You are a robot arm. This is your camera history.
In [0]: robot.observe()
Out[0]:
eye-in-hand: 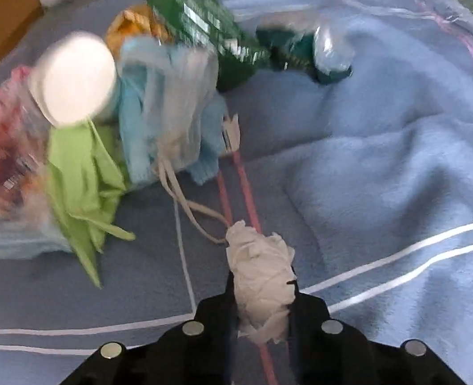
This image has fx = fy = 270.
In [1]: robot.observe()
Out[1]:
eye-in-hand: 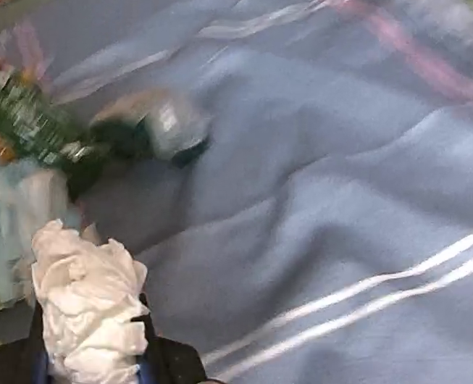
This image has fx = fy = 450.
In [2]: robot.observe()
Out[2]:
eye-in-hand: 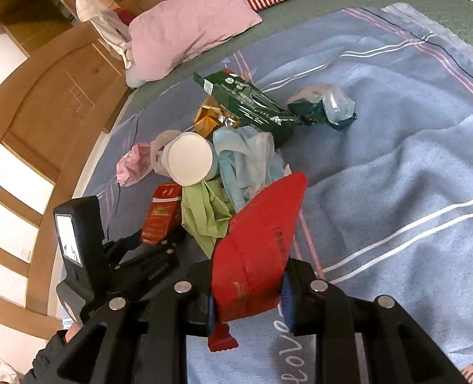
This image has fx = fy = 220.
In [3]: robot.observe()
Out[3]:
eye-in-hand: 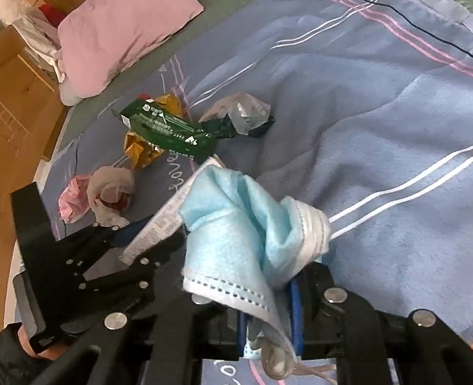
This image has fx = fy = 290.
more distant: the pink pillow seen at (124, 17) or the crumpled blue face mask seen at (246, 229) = the pink pillow
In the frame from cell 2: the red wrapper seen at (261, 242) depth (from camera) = 9.8cm
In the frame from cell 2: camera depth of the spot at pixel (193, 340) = 20.0cm
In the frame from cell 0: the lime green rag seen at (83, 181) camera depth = 13.4cm
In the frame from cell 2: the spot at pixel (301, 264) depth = 9.6cm
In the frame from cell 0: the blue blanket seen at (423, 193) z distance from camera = 14.4cm
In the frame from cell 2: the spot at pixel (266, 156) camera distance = 19.7cm
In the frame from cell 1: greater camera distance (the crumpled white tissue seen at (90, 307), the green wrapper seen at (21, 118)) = the green wrapper
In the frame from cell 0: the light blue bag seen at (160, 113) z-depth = 13.3cm
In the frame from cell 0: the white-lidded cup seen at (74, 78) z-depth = 12.2cm
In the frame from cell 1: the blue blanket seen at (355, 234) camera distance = 26.0cm
